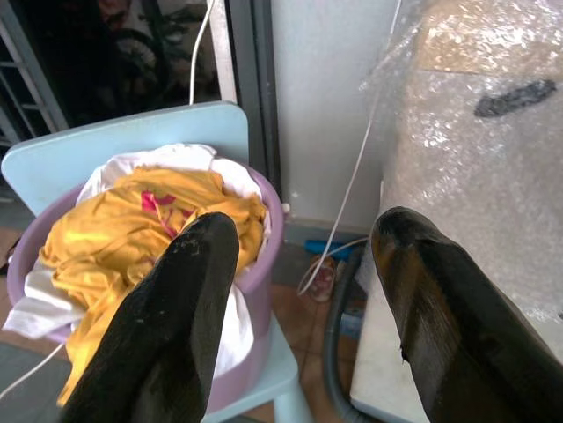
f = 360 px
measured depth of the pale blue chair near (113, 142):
0.55 m
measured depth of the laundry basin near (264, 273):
0.41 m
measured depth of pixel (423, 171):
0.36 m
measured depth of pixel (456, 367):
0.06 m
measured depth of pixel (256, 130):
0.96 m
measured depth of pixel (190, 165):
0.54 m
